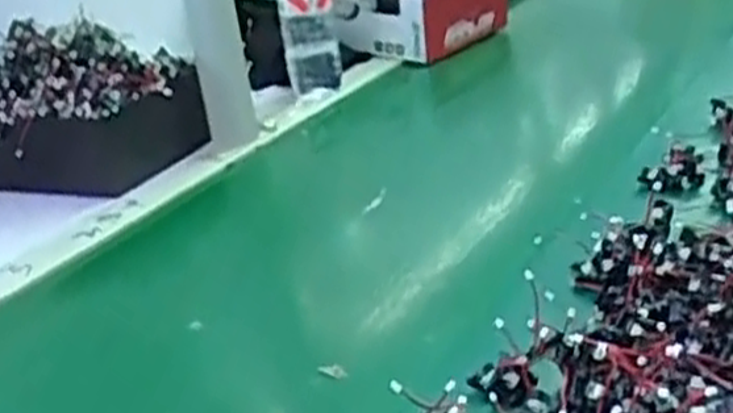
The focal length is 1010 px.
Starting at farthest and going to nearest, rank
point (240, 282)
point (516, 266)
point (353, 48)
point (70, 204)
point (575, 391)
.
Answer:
point (353, 48), point (240, 282), point (70, 204), point (516, 266), point (575, 391)

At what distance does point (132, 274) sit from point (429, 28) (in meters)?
0.561

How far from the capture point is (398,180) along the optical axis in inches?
49.09

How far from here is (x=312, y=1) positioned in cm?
122.9

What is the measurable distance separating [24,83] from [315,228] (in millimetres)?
361

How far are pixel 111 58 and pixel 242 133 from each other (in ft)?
0.521

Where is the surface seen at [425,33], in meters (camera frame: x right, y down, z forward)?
(0.080, -0.235, 1.375)

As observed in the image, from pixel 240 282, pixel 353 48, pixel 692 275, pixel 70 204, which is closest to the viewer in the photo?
pixel 692 275

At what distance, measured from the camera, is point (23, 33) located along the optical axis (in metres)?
1.103

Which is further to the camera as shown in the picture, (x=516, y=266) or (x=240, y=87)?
(x=240, y=87)

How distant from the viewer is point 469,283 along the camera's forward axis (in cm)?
71.1

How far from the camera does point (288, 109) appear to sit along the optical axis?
1291 mm

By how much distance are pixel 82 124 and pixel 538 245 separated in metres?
0.507

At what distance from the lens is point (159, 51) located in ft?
3.701

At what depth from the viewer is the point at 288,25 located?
1264mm

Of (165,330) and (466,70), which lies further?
(466,70)

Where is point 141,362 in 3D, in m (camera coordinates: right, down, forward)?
(-0.237, 0.165, 1.067)

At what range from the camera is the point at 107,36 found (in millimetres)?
1118

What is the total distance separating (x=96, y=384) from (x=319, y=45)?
19.34 inches

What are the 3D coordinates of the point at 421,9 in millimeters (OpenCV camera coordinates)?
(74, -261, 1347)

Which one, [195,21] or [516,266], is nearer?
[516,266]

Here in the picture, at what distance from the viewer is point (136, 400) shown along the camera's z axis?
1077 millimetres

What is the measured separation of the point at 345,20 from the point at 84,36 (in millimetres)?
428
